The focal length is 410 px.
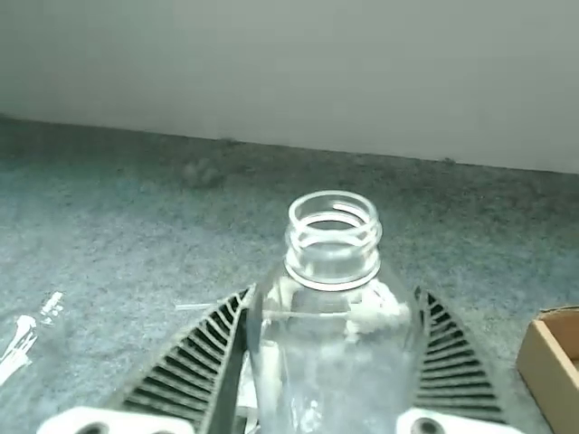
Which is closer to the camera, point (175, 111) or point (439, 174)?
point (439, 174)

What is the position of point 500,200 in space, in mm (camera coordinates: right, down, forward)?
(174, -15, 356)

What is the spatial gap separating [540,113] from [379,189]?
0.154 metres

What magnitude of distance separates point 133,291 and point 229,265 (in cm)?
7.1

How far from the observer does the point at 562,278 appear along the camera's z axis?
28.4 cm

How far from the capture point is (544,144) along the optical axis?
1.238ft

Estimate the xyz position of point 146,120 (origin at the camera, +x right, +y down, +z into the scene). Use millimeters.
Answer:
(-188, -119, 501)

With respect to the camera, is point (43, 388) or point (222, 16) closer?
point (43, 388)

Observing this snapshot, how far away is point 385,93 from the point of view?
0.393m

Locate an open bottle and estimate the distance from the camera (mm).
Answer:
(334, 344), 102 mm

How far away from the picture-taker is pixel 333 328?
10.3 cm

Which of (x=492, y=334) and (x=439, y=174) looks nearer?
(x=492, y=334)

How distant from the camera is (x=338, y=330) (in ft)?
0.336

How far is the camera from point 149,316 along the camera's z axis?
11.03 inches

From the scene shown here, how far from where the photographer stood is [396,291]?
0.356ft

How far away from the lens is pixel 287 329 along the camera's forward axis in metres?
0.106

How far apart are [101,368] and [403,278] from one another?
0.206 metres

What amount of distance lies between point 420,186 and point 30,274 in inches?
13.23
